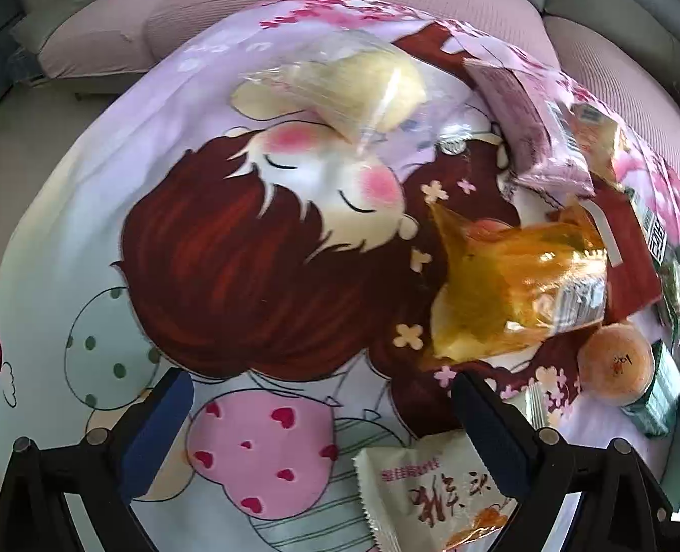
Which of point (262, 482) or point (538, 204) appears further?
point (538, 204)

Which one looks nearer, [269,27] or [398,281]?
[398,281]

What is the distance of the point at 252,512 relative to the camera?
79 mm

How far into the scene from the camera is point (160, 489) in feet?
0.252

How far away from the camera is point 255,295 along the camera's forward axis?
0.105 m

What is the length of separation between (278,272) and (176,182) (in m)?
0.066

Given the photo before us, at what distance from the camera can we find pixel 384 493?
8.9 centimetres

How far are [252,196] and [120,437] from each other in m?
0.099

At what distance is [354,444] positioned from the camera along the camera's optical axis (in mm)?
93

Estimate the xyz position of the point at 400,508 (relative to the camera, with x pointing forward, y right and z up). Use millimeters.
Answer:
(87, 23, -83)

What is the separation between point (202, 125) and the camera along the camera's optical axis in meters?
0.132

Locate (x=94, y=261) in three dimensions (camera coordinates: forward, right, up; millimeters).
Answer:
(103, -106, 7)

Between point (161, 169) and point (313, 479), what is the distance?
0.146 metres

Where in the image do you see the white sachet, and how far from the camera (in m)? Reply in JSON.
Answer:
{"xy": [427, 490], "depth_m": 0.090}

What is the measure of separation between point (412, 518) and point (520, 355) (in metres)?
0.078

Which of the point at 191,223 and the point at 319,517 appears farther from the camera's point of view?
the point at 191,223

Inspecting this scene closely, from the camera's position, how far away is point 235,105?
0.137m

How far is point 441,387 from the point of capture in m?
0.104
